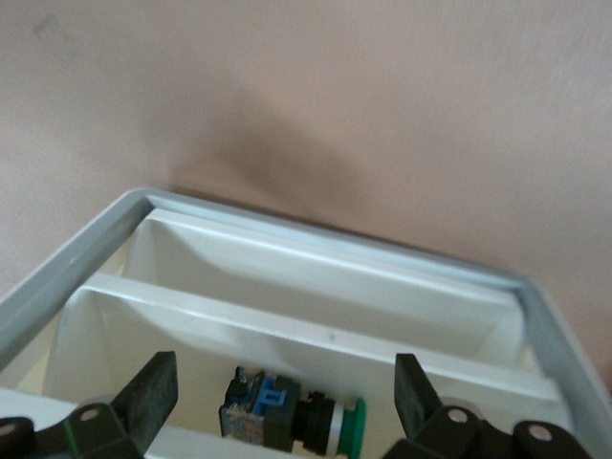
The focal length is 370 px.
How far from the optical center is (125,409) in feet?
0.373

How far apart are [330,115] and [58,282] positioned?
16.6 cm

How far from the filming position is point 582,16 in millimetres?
169

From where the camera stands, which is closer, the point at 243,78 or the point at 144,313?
the point at 144,313

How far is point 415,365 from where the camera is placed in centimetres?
13.6

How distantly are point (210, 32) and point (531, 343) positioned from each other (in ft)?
0.835

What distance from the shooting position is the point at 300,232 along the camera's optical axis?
0.801ft

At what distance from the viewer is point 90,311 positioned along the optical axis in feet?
0.624

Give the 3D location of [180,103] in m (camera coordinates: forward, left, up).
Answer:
(0.226, 0.079, 0.080)

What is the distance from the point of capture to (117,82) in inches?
8.89

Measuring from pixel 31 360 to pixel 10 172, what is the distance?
187 mm

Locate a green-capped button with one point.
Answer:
(292, 423)

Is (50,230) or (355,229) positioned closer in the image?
(355,229)

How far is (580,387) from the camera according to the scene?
0.176 metres

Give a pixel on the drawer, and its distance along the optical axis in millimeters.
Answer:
(287, 320), 191 millimeters

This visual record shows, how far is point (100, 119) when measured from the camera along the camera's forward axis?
0.791 feet

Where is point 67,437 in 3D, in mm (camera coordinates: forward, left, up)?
(97, 64, -54)

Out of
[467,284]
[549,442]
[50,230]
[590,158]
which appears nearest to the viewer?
[549,442]

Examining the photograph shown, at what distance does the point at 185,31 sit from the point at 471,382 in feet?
0.776
